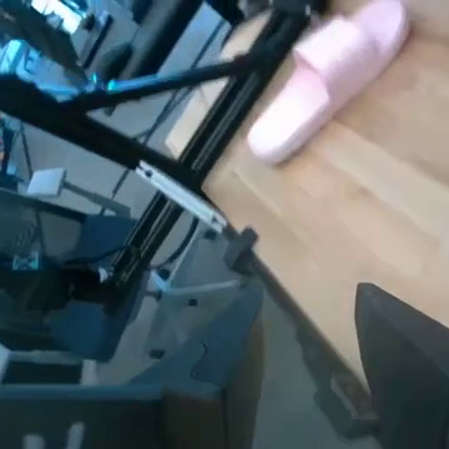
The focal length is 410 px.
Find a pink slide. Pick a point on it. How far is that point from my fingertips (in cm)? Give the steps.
Where the fingertips would meet: at (316, 296), depth ≈ 10.9 cm
Pink slide: at (348, 50), depth ≈ 45.9 cm
Forward = object depth - fingertip depth = 45.9 - 10.9 = 35.0 cm
Right of the fingertips ≈ 7.1 cm
Down from the fingertips ≈ -22.0 cm
Total distance = √(forward² + right² + down²) = √(35.0² + 7.1² + (-22.0)²) = 41.9 cm
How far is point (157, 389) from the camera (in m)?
0.035
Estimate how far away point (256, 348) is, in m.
0.084
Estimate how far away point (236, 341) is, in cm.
7.1
